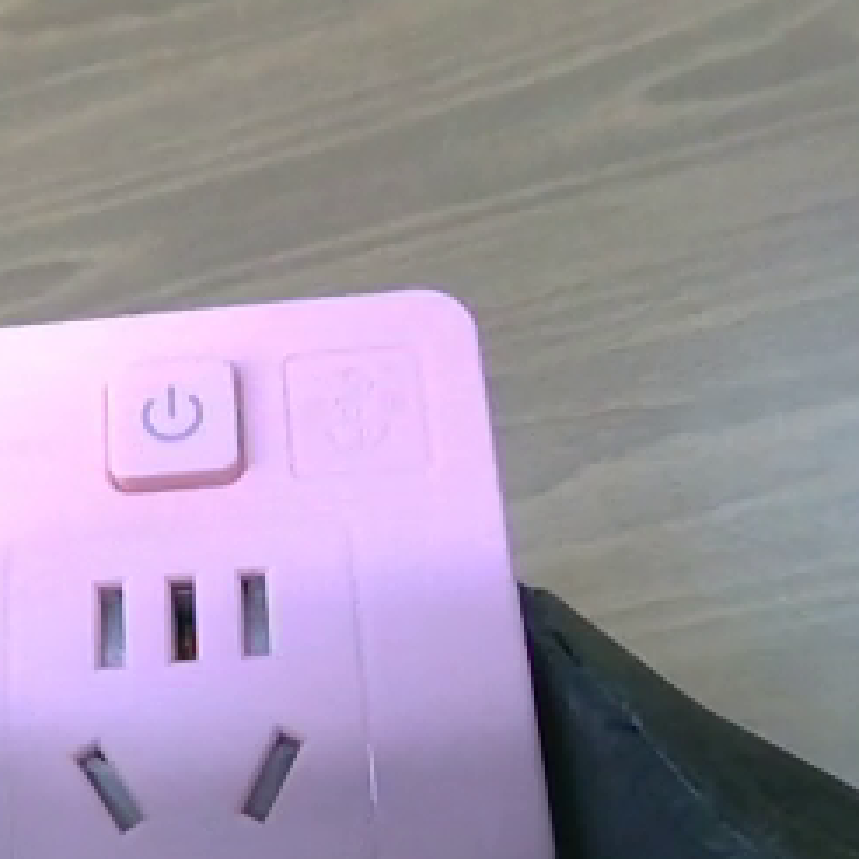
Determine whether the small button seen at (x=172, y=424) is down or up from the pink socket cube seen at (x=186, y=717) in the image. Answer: up
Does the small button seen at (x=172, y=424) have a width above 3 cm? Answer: No.
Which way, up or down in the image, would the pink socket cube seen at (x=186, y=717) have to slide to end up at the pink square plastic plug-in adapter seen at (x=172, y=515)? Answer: up
